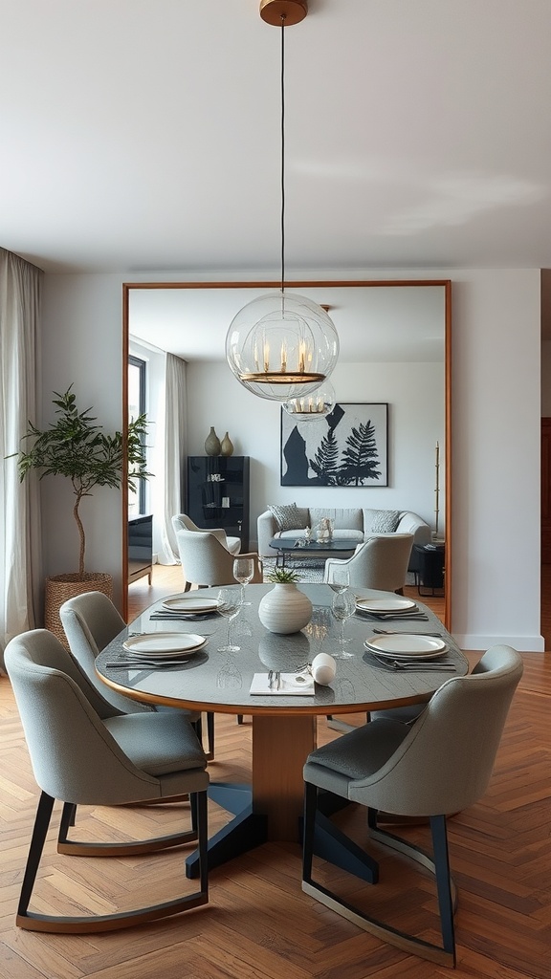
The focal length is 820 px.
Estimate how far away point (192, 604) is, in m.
3.113
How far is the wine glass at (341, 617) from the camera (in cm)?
260.7
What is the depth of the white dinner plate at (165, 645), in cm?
252.7
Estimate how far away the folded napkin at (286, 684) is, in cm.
215.5
